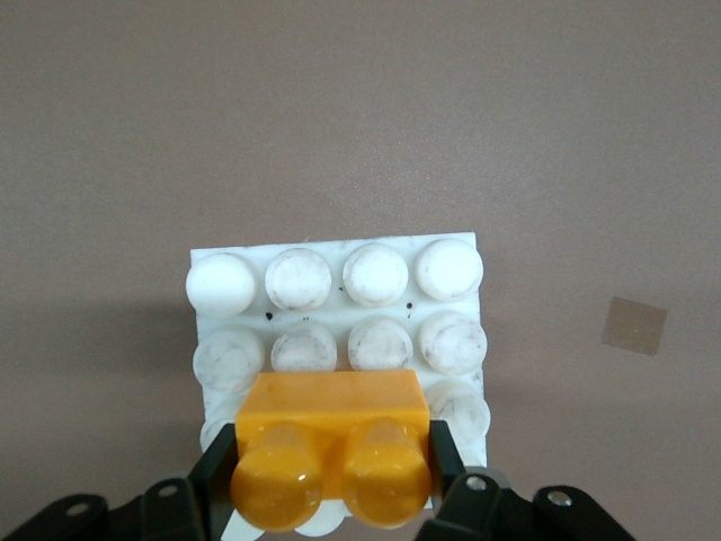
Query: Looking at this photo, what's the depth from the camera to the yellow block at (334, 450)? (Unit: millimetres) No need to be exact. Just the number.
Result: 137
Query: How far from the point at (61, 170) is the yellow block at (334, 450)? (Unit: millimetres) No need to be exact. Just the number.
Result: 167
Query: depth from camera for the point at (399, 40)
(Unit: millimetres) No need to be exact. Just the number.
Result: 194
